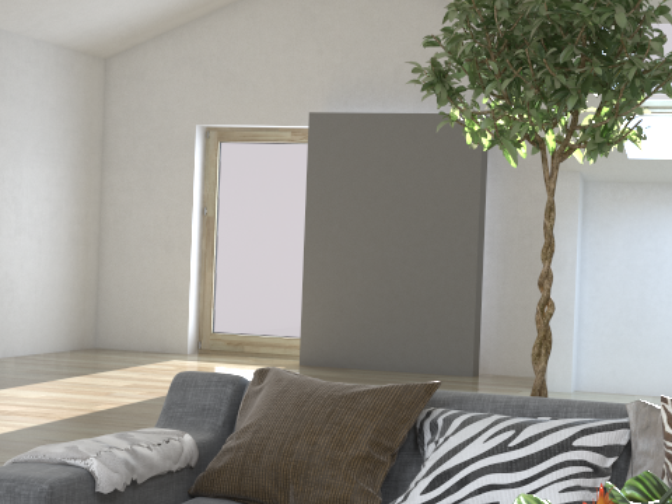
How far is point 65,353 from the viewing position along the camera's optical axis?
11646 mm

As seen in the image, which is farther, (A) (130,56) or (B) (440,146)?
(A) (130,56)

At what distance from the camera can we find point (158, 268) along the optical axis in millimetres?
12067

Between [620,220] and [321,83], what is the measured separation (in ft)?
10.8

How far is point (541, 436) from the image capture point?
9.39 ft

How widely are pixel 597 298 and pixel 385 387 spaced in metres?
6.75

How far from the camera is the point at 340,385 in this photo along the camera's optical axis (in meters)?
3.16

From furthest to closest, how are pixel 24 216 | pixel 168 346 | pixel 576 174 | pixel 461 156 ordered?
1. pixel 168 346
2. pixel 24 216
3. pixel 461 156
4. pixel 576 174

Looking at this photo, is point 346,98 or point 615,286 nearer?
point 615,286

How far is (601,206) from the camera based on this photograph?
958 cm

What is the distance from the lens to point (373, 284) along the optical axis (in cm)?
1088

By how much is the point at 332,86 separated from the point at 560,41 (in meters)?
8.20

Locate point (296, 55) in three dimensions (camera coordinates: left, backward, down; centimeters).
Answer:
(35, -1154, -180)

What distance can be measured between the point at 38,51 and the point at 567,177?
4890 millimetres

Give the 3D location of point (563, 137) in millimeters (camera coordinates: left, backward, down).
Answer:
(-679, -3674, -342)

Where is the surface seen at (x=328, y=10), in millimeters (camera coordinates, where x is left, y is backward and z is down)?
(59, -11425, -2191)

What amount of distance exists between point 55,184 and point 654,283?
18.1ft

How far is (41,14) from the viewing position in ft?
35.6

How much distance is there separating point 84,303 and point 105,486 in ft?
31.2

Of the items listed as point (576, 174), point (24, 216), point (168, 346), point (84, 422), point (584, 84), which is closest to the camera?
point (584, 84)

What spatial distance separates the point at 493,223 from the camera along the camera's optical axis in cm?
1079

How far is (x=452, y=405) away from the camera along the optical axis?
317cm

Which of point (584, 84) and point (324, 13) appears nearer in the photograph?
point (584, 84)
